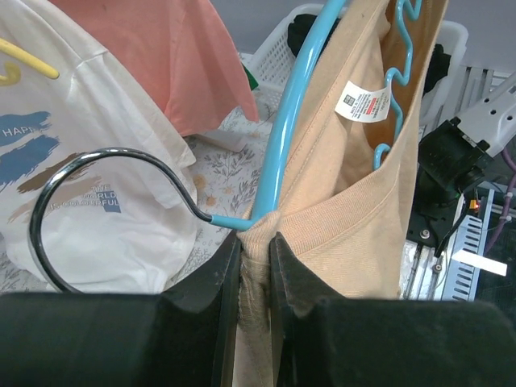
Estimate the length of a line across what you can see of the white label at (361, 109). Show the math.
True span ≈ 1.9 cm
Edge pixels: (360, 121), (365, 90)
Apparent span = √((365 - 360)² + (121 - 90)²) = 31 px
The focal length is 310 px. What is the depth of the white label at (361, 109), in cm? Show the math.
Distance = focal length × true span / apparent span = 310 × 1.9 / 31 = 19.0 cm
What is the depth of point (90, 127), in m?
0.369
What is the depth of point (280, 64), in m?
0.676
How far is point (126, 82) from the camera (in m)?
0.336
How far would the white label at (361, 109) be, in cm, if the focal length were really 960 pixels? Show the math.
Distance = focal length × true span / apparent span = 960 × 1.9 / 31 = 58.8 cm
